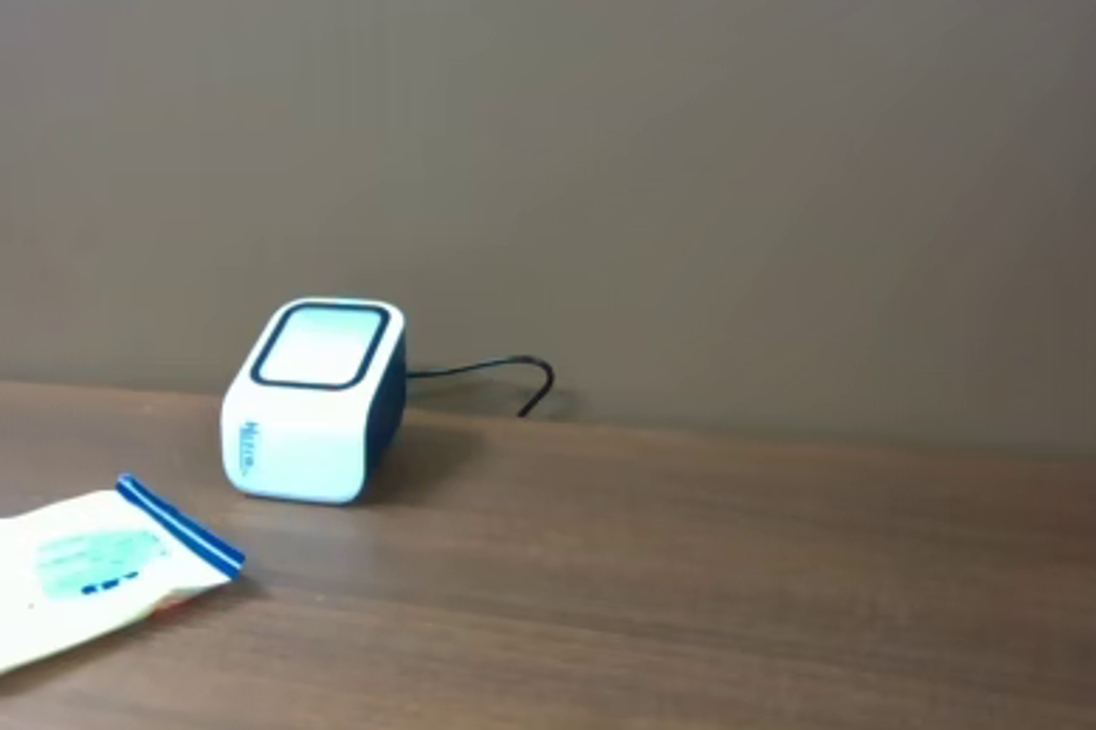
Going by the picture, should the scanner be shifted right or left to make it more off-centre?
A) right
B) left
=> B) left
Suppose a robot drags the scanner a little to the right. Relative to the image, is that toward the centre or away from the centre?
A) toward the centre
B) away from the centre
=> A) toward the centre
